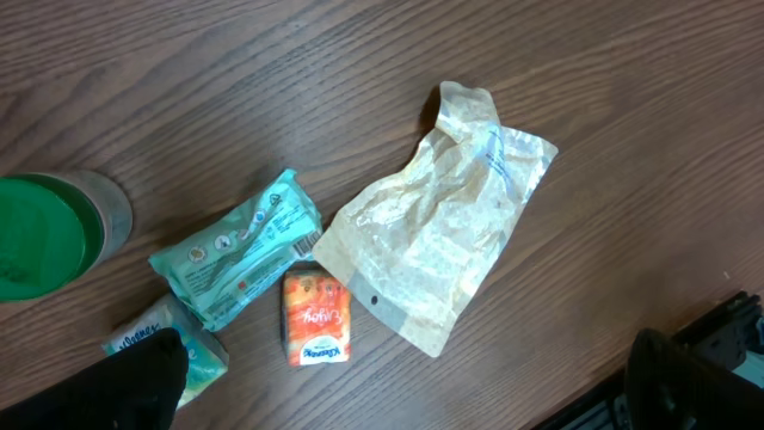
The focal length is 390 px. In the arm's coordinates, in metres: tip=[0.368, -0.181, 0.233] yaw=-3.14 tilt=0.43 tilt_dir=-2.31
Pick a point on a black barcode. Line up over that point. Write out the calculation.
Black barcode: at (303, 246)
Going straight down, the gripper lands at: (299, 219)
Gap right in the image ≈ 0.003 m
Gap up in the image ≈ -0.021 m
Image right, in the arm's axes = (cos(yaw), sin(yaw)) = (cos(-3.14), sin(-3.14)) = (-1.000, -0.002)
Image up, in the arm's axes = (-sin(yaw), cos(yaw)) = (0.002, -1.000)
Move = gap right × image right + gap up × image up = 0.003 × (-1.000, -0.002) + (-0.021) × (0.002, -1.000) = (-0.003, 0.021) m
New position = tip + move = (0.368, -0.181) + (-0.003, 0.021) = (0.365, -0.160) m
Length of the move = √((-0.003)² + 0.021²) = 0.021 m
Lined up before moving (within 0.02 m)? 0.021 ≥ 0.02, so no
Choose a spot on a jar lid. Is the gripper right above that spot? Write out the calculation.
Jar lid: at (43, 244)
Going straight down, the gripper lands at: (299, 219)
Gap right in the image ≈ -0.137 m
Gap up in the image ≈ 0.000 m
Image right, in the arm's axes = (cos(yaw), sin(yaw)) = (cos(-3.14), sin(-3.14)) = (-1.000, -0.002)
Image up, in the arm's axes = (-sin(yaw), cos(yaw)) = (0.002, -1.000)
Move = gap right × image right + gap up × image up = -0.137 × (-1.000, -0.002) + 0.000 × (0.002, -1.000) = (0.137, 0.000) m
New position = tip + move = (0.368, -0.181) + (0.137, 0.000) = (0.505, -0.181) m
Length of the move = √(0.137² + 0.000²) = 0.137 m
Lined up (within 0.02 m)? 0.137 ≥ 0.02, so no
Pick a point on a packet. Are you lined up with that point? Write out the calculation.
Packet: at (229, 262)
Going straight down, the gripper lands at: (299, 219)
Gap right in the image ≈ -0.051 m
Gap up in the image ≈ -0.029 m
Image right, in the arm's axes = (cos(yaw), sin(yaw)) = (cos(-3.14), sin(-3.14)) = (-1.000, -0.002)
Image up, in the arm's axes = (-sin(yaw), cos(yaw)) = (0.002, -1.000)
Move = gap right × image right + gap up × image up = -0.051 × (-1.000, -0.002) + (-0.029) × (0.002, -1.000) = (0.051, 0.029) m
New position = tip + move = (0.368, -0.181) + (0.051, 0.029) = (0.419, -0.152) m
Length of the move = √(0.051² + 0.029²) = 0.059 m
Lined up (within 0.02 m)? 0.059 ≥ 0.02, so no
